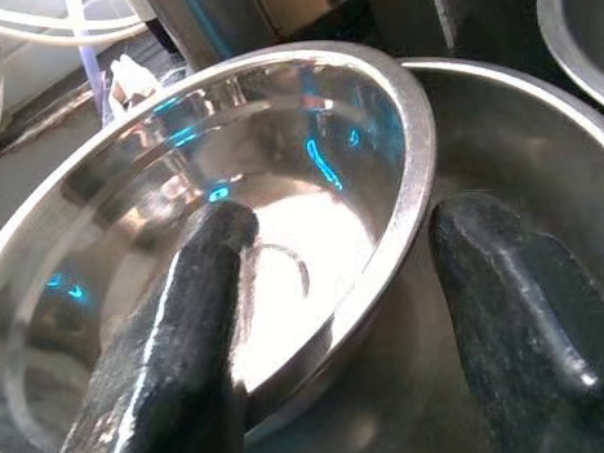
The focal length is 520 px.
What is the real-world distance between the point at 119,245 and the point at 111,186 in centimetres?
2.2

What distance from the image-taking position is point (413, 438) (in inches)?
4.85

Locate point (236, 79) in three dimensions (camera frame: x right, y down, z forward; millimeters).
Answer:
(-22, -50, 171)

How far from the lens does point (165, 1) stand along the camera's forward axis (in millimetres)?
250

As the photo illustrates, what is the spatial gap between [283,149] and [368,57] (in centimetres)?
4.9

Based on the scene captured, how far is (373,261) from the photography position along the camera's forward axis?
9.3 cm

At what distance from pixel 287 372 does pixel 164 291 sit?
2.8cm

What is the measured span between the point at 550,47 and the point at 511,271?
0.307ft

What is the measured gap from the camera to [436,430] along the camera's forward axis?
0.398 feet

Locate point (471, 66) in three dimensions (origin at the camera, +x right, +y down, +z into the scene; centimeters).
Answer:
(4.9, -4.6, 14.9)

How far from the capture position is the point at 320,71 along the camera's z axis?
0.151m

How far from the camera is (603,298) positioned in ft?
0.210

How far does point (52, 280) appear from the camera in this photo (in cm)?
16.9

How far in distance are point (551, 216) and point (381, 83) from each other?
0.182 feet

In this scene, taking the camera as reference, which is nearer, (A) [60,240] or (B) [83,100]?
(A) [60,240]

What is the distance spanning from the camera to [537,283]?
0.215ft

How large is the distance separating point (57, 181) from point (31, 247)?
0.94 inches

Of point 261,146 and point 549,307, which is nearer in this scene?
point 549,307

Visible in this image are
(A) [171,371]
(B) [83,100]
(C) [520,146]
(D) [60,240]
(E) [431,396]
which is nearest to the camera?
(A) [171,371]

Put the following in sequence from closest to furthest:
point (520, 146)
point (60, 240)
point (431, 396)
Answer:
point (431, 396), point (520, 146), point (60, 240)

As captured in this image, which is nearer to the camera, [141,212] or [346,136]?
[346,136]

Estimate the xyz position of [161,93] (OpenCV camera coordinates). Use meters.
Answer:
(-0.050, -0.047, 0.176)

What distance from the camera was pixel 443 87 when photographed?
15.3 centimetres
